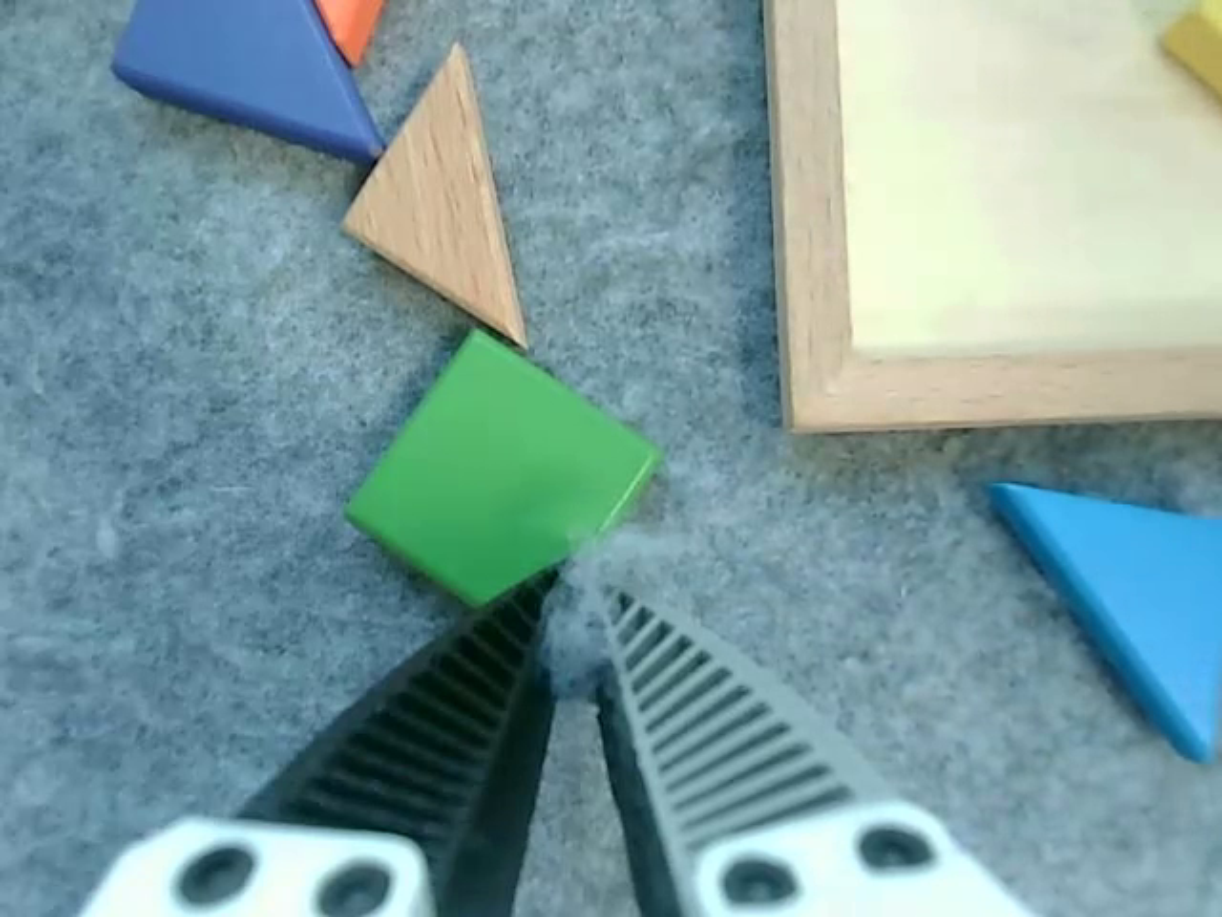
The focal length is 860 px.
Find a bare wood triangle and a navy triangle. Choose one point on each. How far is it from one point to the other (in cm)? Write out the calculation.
Bare wood triangle: at (445, 199), depth ≈ 13.4 cm
Navy triangle: at (247, 65), depth ≈ 13.7 cm
Offset across the image ≈ 3.9 cm
Depth offset = 13.7 − 13.4 = 0.3 cm
Total distance = √(offset across the image² + depth offset²) = √(3.9² + 0.3²) = 3.9 cm
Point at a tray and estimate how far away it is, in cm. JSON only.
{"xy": [812, 213], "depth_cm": 13.0}
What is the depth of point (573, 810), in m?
0.13
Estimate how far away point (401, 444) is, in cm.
13.1
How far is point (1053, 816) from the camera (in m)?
0.13
